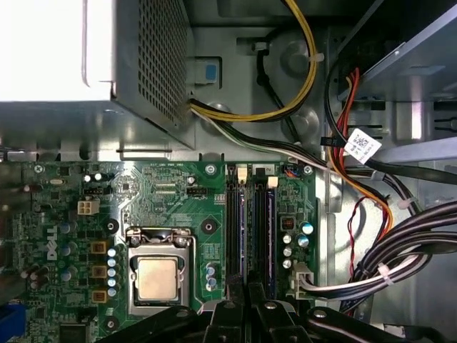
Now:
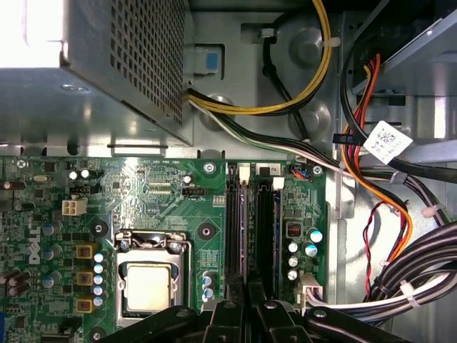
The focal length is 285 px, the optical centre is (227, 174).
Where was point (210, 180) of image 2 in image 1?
[211, 180]
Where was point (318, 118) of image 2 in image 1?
[307, 123]
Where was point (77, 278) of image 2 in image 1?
[92, 271]
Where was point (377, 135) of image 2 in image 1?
[354, 140]
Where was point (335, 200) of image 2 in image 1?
[324, 196]
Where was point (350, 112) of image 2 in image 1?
[333, 119]
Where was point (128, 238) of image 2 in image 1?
[138, 234]
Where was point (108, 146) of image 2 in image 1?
[117, 151]
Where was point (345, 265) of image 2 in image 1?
[335, 254]
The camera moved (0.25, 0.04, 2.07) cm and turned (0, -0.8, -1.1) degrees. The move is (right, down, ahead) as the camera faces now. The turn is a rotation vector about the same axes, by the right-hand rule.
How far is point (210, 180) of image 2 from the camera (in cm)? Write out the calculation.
Same point in image 1: (211, 180)
Lens distortion: small
Corrected for the turn = (211, 180) rotated by (0, 0.8, 1.1) degrees = (215, 180)
Parallax in x = 215 - 210 = 5 px, too small to triangulate
Depth ≈ 19.3 cm
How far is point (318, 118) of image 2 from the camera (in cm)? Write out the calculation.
Same point in image 1: (307, 123)
Lens distortion: small
Corrected for the turn = (307, 123) rotated by (0, 0.8, 1.1) degrees = (312, 124)
Parallax in x = 312 - 318 = -6 px, too small to triangulate
Depth ≈ 20.0 cm
